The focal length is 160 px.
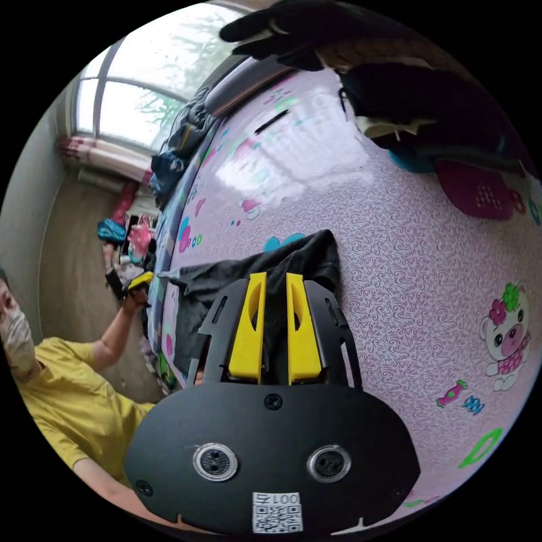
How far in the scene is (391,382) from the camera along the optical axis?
0.515 feet

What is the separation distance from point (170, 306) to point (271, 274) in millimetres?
768

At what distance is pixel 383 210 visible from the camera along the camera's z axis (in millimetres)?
210

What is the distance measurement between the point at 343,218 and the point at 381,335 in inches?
7.85

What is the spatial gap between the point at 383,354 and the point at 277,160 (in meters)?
0.512

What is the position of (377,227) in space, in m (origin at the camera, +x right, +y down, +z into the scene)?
(0.167, -0.069, 0.216)

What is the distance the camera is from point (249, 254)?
0.401 meters

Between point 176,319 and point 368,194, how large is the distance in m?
0.887

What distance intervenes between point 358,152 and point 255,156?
1.208ft

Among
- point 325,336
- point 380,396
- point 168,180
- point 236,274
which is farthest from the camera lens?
point 168,180

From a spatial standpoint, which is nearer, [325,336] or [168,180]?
[325,336]

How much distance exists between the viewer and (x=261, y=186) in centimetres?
42.1

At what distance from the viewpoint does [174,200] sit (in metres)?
0.987

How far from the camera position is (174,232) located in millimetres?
921

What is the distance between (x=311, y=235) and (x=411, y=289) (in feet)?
0.597

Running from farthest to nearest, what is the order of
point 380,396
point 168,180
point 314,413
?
point 168,180 → point 380,396 → point 314,413

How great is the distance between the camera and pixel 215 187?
0.642 metres

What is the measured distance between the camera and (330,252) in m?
0.248

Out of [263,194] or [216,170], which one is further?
[216,170]

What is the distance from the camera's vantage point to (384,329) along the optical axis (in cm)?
18.7

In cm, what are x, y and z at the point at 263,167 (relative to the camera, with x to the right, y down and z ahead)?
(-2.3, -31.8, 43.7)

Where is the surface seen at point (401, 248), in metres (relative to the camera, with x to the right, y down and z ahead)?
(0.191, -0.035, 0.187)

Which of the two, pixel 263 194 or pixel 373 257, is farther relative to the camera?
pixel 263 194
